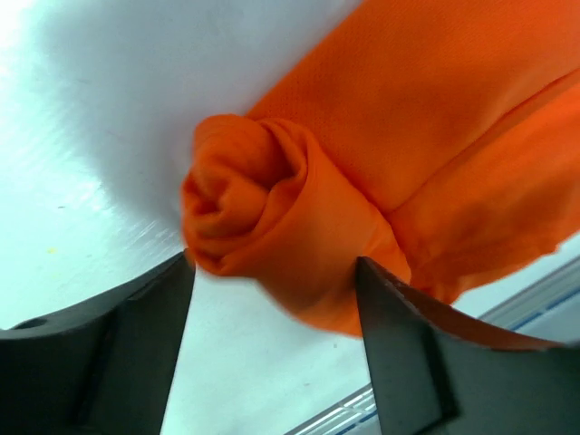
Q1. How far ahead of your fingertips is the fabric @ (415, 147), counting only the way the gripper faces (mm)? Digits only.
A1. 36

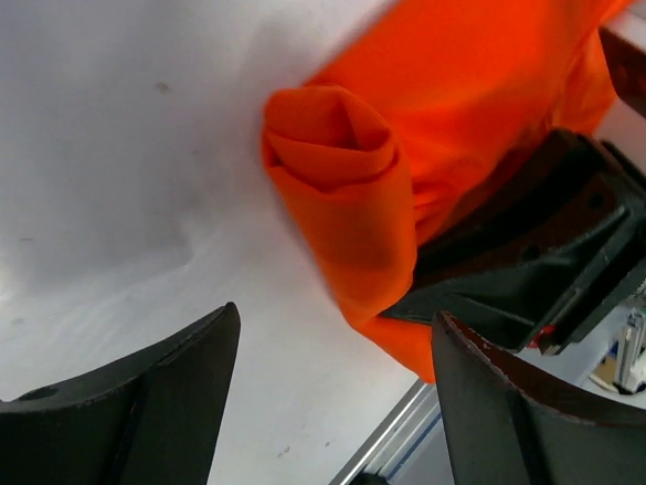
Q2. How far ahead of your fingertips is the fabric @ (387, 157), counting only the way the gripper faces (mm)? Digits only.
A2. 49

